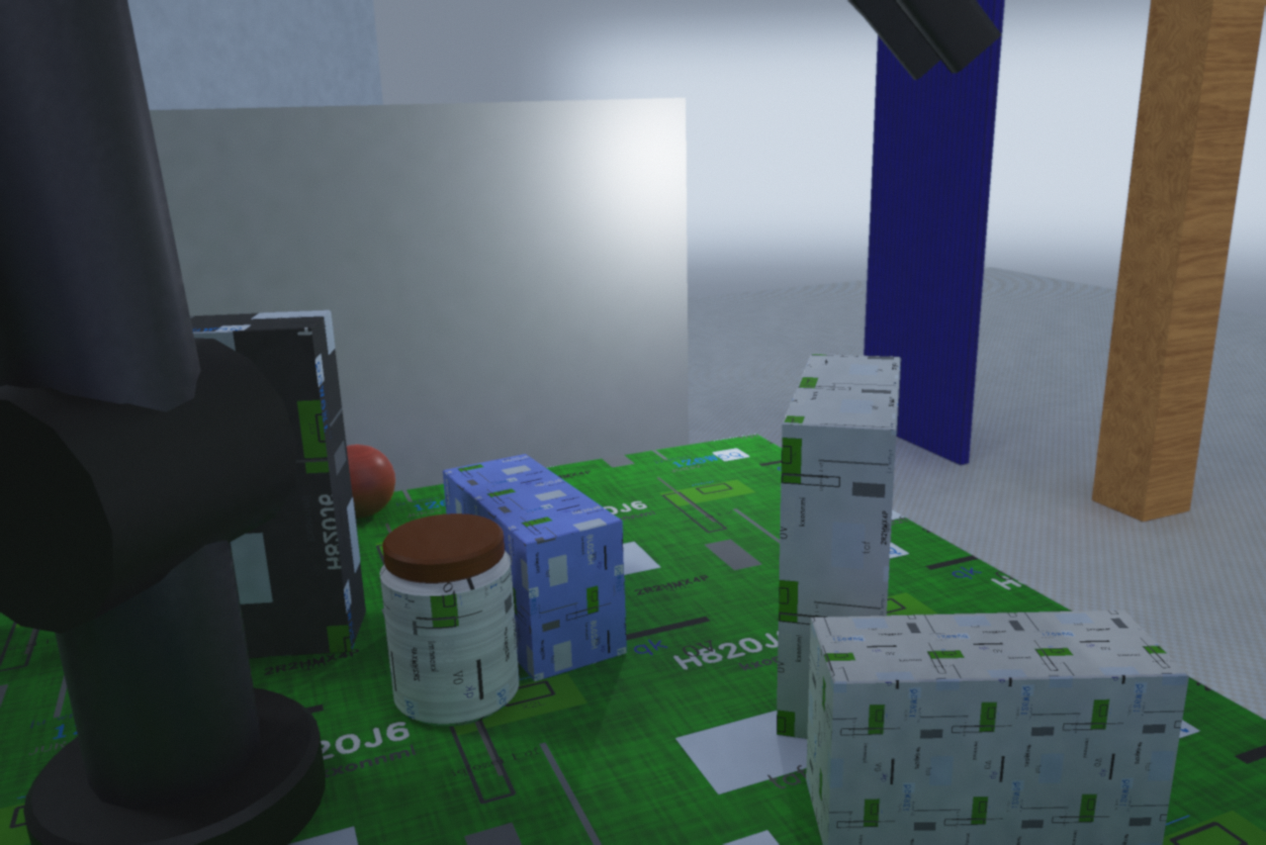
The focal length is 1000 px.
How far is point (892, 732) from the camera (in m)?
0.46
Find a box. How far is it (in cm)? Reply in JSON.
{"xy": [551, 561], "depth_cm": 62.1}
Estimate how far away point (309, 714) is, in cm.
55.1
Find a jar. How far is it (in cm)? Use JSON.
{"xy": [449, 618], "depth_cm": 56.7}
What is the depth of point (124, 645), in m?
0.45
